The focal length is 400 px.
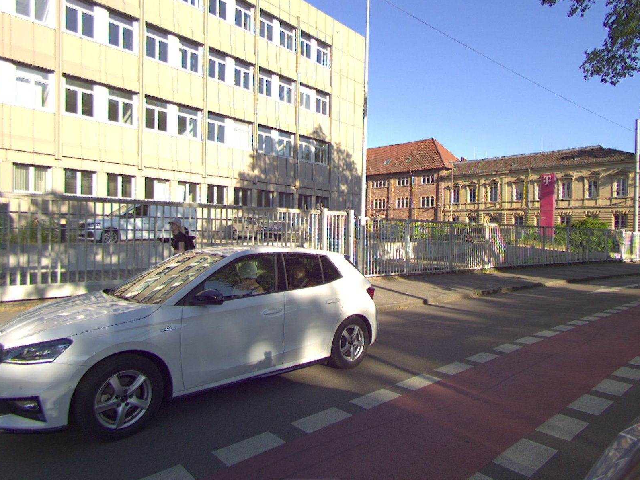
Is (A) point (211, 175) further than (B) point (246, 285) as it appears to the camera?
Yes

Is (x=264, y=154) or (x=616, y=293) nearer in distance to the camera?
(x=616, y=293)

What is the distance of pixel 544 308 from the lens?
869 cm

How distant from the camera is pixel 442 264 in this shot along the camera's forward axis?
1767 centimetres

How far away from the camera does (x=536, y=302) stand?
31.3 feet

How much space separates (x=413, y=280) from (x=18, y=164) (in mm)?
22055

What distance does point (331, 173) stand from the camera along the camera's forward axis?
39.3 meters

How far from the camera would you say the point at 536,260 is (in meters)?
19.7

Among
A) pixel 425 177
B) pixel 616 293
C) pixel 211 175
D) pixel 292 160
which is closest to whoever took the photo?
pixel 616 293

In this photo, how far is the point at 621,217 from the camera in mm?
46847

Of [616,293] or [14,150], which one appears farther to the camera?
[14,150]

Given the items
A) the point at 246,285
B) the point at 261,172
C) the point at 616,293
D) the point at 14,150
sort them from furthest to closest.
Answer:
the point at 261,172, the point at 14,150, the point at 616,293, the point at 246,285

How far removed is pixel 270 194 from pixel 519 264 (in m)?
21.5

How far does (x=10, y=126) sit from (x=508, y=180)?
5427 centimetres

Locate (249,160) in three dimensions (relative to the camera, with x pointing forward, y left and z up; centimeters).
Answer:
(3234, 576, 622)

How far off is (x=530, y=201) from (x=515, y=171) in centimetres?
450

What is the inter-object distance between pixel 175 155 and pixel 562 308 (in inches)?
1002

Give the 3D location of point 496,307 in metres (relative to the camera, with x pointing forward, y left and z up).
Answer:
(8.83, -3.85, -1.41)

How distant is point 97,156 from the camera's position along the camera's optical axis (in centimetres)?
2395

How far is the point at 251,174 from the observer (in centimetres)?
3237

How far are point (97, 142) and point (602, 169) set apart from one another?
5246 cm

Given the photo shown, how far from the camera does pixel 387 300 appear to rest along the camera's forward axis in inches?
357

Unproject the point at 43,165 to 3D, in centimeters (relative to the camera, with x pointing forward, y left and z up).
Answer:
(2227, 1568, 410)
